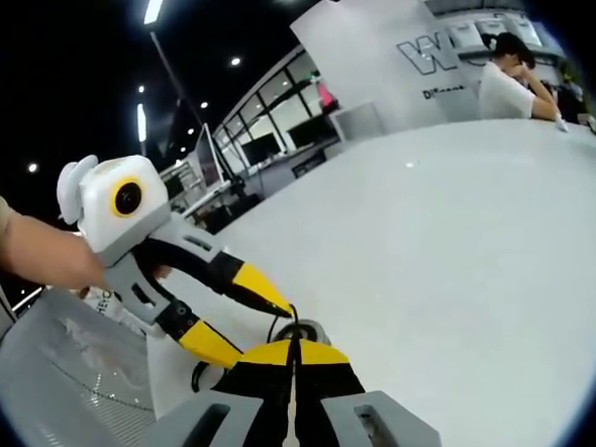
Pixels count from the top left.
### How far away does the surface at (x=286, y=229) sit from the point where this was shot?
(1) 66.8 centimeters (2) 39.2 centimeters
2

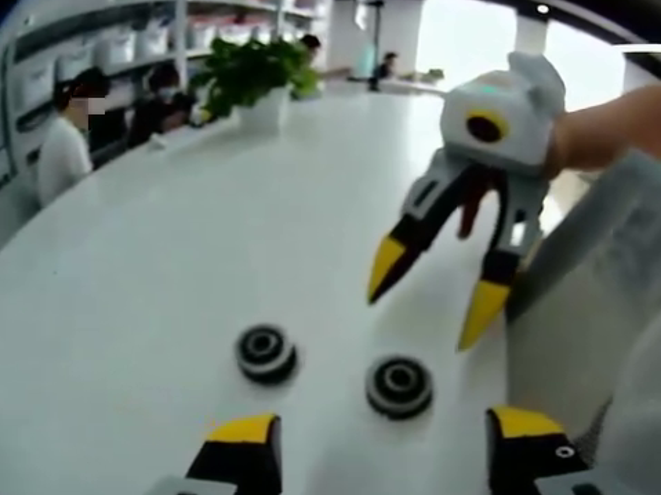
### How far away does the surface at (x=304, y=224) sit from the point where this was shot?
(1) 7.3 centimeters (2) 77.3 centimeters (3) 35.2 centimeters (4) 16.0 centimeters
3

